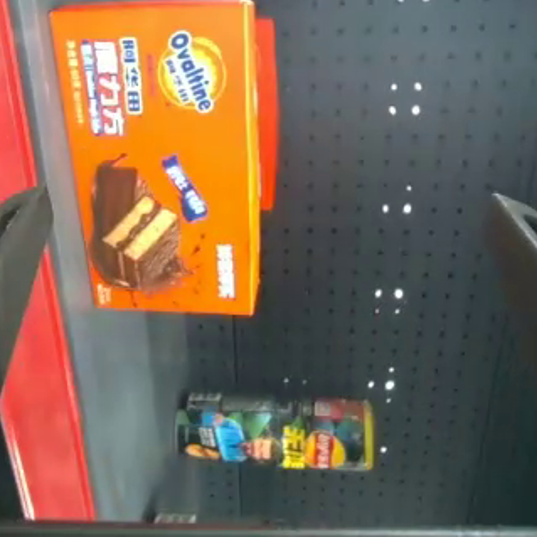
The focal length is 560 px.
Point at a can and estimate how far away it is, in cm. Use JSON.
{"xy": [295, 435], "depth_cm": 56.4}
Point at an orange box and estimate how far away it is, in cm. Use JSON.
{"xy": [157, 56], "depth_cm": 26.2}
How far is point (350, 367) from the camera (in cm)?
64.2
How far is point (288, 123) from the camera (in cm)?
52.0
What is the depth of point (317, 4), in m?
0.470
